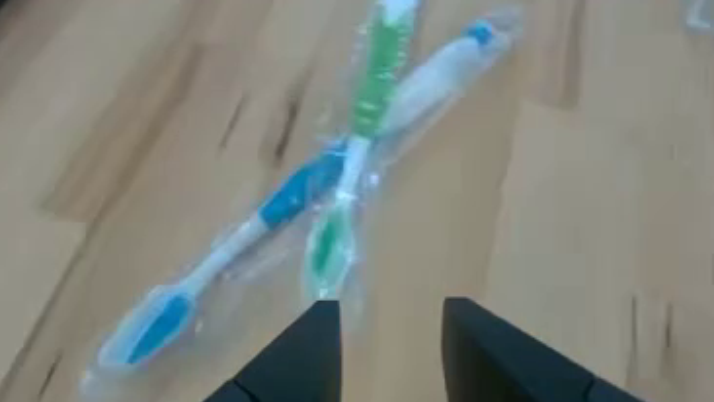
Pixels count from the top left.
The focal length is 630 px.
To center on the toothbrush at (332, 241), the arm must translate left.
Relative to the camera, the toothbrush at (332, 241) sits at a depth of 0.179 meters.
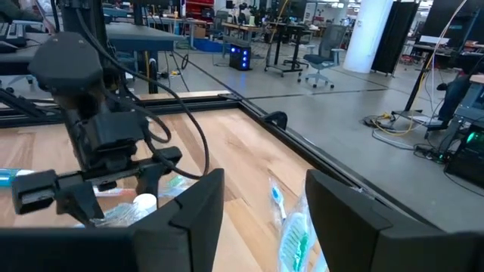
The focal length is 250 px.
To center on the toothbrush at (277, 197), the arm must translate right.
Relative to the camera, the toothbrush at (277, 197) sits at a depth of 0.402 meters.
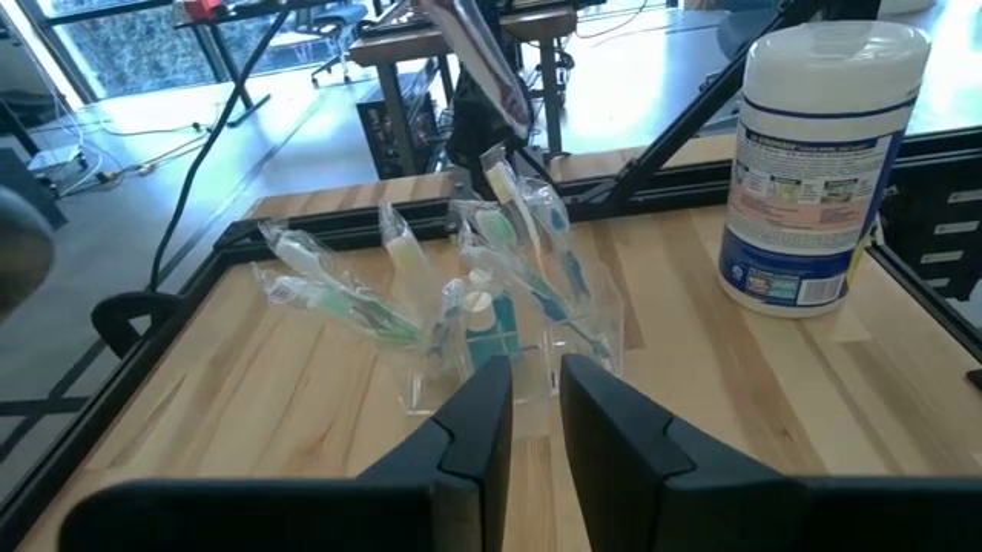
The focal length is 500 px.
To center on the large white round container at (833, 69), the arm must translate right.
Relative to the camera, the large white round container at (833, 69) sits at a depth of 0.306 meters.
